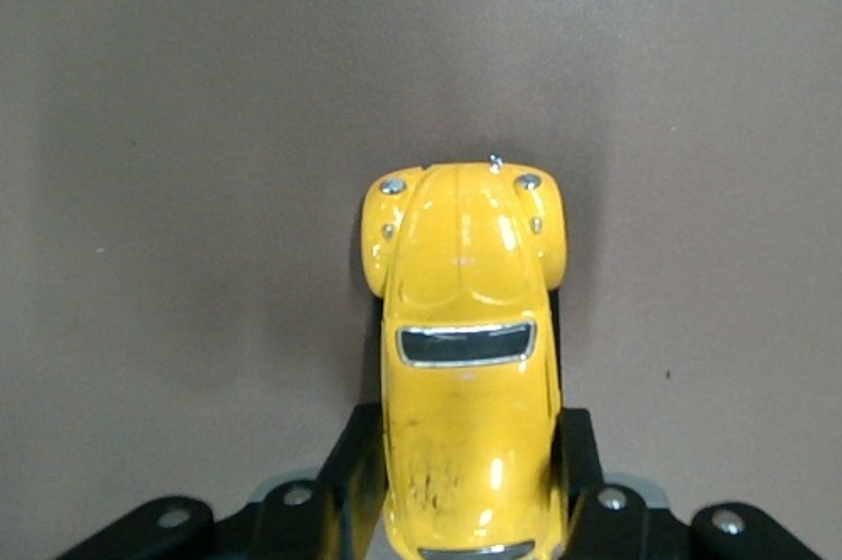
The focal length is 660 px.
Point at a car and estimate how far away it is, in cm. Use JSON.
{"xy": [464, 242], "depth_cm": 14.3}
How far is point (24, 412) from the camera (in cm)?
15.8
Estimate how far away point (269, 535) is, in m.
0.105
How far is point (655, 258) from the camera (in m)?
0.179
